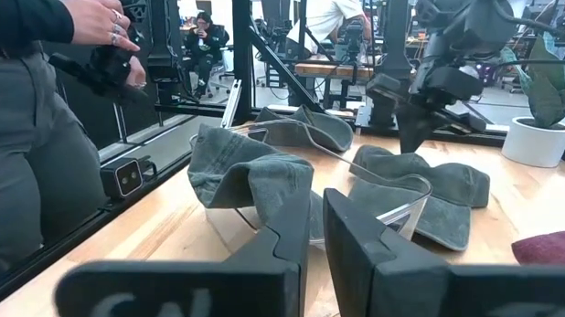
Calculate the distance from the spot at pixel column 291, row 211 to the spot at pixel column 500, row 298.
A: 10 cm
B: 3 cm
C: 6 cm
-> C
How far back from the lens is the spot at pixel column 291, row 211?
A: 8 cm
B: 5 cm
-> A
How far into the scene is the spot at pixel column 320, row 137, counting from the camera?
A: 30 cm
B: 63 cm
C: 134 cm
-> B
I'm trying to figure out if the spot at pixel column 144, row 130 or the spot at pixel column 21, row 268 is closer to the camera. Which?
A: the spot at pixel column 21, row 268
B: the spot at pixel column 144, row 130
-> A
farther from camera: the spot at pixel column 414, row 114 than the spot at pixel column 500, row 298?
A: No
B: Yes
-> B
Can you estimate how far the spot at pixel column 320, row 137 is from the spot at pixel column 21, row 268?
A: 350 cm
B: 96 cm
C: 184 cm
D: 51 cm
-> D
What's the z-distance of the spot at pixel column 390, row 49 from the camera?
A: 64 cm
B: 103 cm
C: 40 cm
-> A
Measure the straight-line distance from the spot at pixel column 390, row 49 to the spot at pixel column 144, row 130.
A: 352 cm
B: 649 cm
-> A
